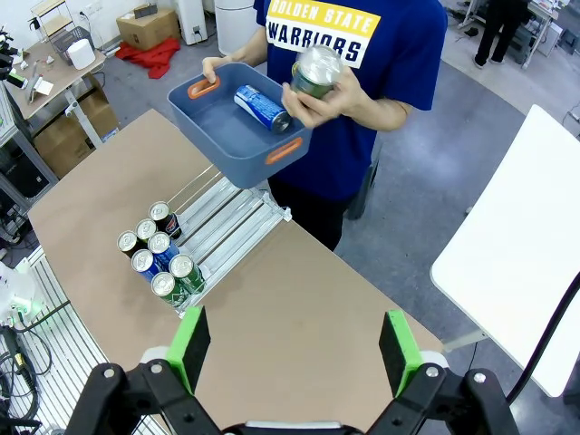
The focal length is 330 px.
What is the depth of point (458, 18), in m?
3.23
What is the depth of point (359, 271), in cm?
172.9
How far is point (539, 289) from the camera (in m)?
0.76
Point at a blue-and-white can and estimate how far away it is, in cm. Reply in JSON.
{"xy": [264, 108], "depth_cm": 63.1}
